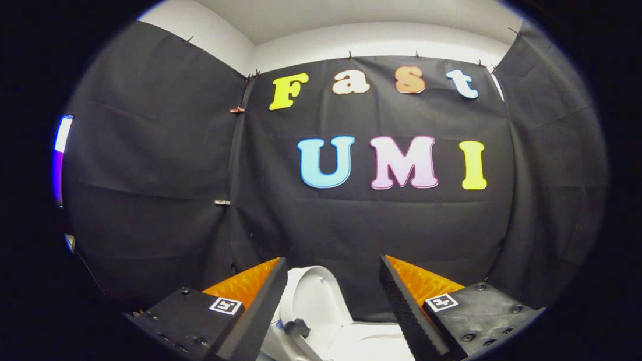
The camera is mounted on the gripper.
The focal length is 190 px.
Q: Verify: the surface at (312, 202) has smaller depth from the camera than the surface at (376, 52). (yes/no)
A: Yes
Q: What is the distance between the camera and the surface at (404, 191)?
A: 91.2 centimeters
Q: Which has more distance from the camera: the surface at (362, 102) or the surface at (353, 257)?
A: The surface at (362, 102)
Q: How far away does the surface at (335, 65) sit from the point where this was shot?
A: 126.4 centimeters
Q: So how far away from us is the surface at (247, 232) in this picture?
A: 116.2 centimeters
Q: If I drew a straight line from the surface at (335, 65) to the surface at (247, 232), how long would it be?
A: 156.4 centimeters
